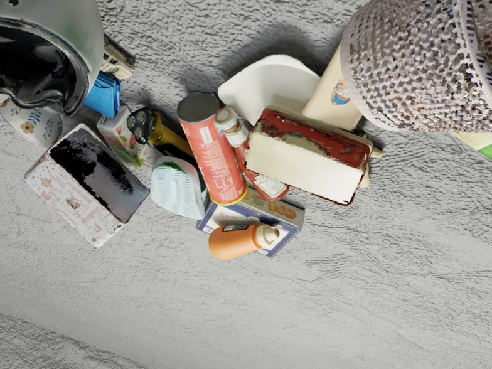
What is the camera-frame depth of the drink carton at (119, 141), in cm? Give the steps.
Edge pixels: (108, 117), (136, 169)
Actual size across the view: about 10.5 cm
Size in pixels = sqrt((136 - 108)^2 + (169 - 117)^2) = 59 px
Focal length: about 580 px
Distance from the camera = focal length * actual size / size in pixels = 580 * 10.5 / 59 = 103.2 cm
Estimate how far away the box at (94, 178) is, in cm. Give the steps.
Edge pixels: (49, 148), (125, 223)
Actual size across the view: about 19.2 cm
Size in pixels = sqrt((125 - 49)^2 + (223 - 148)^2) = 107 px
Distance from the camera = focal length * actual size / size in pixels = 580 * 19.2 / 107 = 104.1 cm
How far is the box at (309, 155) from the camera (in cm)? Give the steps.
Edge pixels: (251, 132), (365, 176)
Actual size across the view: about 17.4 cm
Size in pixels = sqrt((365 - 251)^2 + (176 - 132)^2) = 122 px
Distance from the camera = focal length * actual size / size in pixels = 580 * 17.4 / 122 = 82.7 cm
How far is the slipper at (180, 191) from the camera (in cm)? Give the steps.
Edge pixels: (177, 157), (177, 214)
Actual size across the view: about 10.4 cm
Size in pixels = 214 - 157 = 57 px
Distance from the camera = focal length * actual size / size in pixels = 580 * 10.4 / 57 = 105.8 cm
